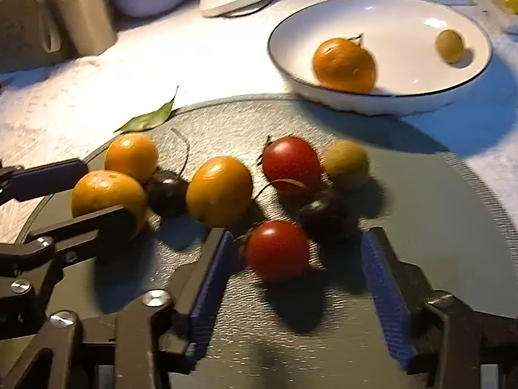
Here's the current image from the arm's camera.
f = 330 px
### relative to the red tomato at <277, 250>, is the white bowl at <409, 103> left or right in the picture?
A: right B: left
A

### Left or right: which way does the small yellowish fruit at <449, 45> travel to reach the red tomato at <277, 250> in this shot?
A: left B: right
A

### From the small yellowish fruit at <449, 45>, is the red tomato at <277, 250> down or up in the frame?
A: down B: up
A

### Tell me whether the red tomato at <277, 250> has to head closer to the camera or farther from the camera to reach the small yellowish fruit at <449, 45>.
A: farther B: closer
A

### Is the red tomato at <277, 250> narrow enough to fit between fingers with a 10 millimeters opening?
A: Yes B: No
B

